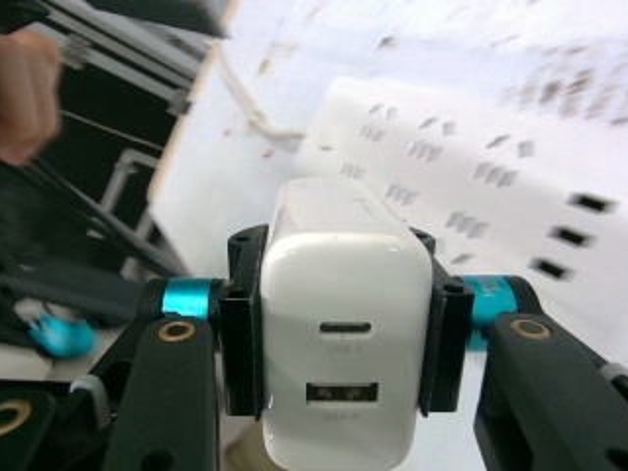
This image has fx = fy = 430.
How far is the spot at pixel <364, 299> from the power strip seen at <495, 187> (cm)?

That's roughly 14 centimeters.

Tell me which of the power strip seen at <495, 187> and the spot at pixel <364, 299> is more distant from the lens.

The power strip seen at <495, 187> is further.

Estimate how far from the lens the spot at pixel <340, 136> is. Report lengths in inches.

Roughly 11 inches.

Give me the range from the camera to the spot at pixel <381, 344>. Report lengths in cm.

The spot at pixel <381, 344> sits about 8 centimeters away.

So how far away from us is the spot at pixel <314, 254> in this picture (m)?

Approximately 0.07 meters.

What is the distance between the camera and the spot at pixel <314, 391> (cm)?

Looks like 8 centimeters.

